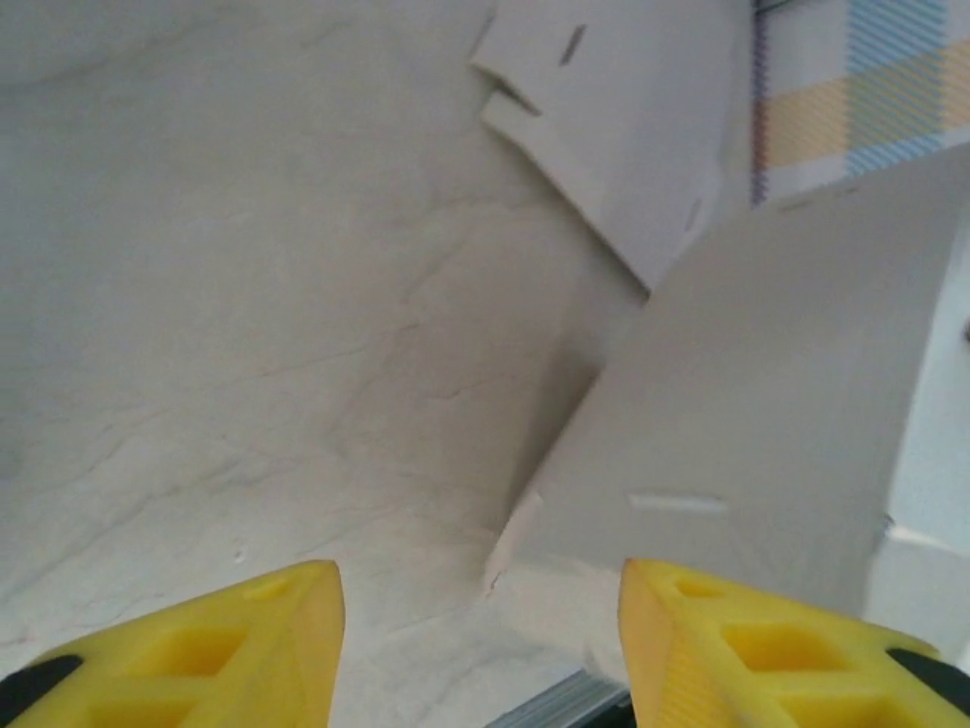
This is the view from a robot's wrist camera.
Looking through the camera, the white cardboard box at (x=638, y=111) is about 19.7 in away.
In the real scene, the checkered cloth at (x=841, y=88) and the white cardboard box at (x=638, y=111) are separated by 14.0 in, point to point.
